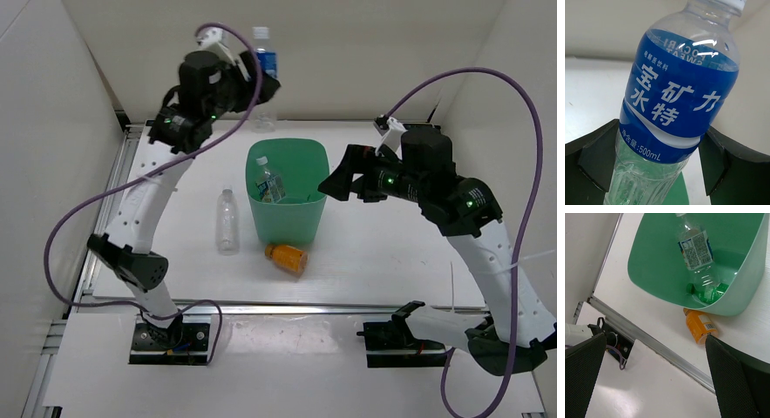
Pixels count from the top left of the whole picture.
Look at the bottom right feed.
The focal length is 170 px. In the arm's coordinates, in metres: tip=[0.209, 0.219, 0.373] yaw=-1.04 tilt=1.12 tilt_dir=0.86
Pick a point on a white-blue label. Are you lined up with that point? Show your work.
White-blue label: at (696, 249)
Where the gripper would land if lowered vertically: (734, 339)
Offset right in the picture ≈ -0.040 m
Offset up in the picture ≈ 0.191 m
Picture right, in the arm's axes = (cos(yaw), sin(yaw)) = (cos(-1.04), sin(-1.04)) = (0.506, -0.862)
Picture up, in the arm's axes = (-sin(yaw), cos(yaw)) = (0.862, 0.506)
Move = offset right × picture right + offset up × picture up = -0.040 × (0.506, -0.862) + 0.191 × (0.862, 0.506) = (0.144, 0.131) m
New position = tip + move = (0.209, 0.219) + (0.144, 0.131) = (0.353, 0.350) m
Distance to move = √(0.144² + 0.131²) = 0.195 m
Lined up (within 0.02 m)? 0.195 ≥ 0.02, so no
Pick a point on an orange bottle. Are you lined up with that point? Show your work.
Orange bottle: at (698, 325)
Where the gripper would land if lowered vertically: (734, 339)
Offset right in the picture ≈ -0.075 m
Offset up in the picture ≈ 0.035 m
Picture right, in the arm's axes = (cos(yaw), sin(yaw)) = (cos(-1.04), sin(-1.04)) = (0.506, -0.862)
Picture up, in the arm's axes = (-sin(yaw), cos(yaw)) = (0.862, 0.506)
Move = offset right × picture right + offset up × picture up = -0.075 × (0.506, -0.862) + 0.035 × (0.862, 0.506) = (-0.008, 0.082) m
New position = tip + move = (0.209, 0.219) + (-0.008, 0.082) = (0.201, 0.301) m
Distance to move = √((-0.008)² + 0.082²) = 0.082 m
Lined up (within 0.02 m)? 0.082 ≥ 0.02, so no
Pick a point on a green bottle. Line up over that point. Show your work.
Green bottle: at (710, 292)
Where the gripper would land if lowered vertically: (734, 339)
Offset right in the picture ≈ -0.039 m
Offset up in the picture ≈ 0.118 m
Picture right, in the arm's axes = (cos(yaw), sin(yaw)) = (cos(-1.04), sin(-1.04)) = (0.506, -0.862)
Picture up, in the arm's axes = (-sin(yaw), cos(yaw)) = (0.862, 0.506)
Move = offset right × picture right + offset up × picture up = -0.039 × (0.506, -0.862) + 0.118 × (0.862, 0.506) = (0.082, 0.093) m
New position = tip + move = (0.209, 0.219) + (0.082, 0.093) = (0.291, 0.312) m
Distance to move = √(0.082² + 0.093²) = 0.124 m
Lined up before moving (within 0.02 m)? 0.124 ≥ 0.02, so no
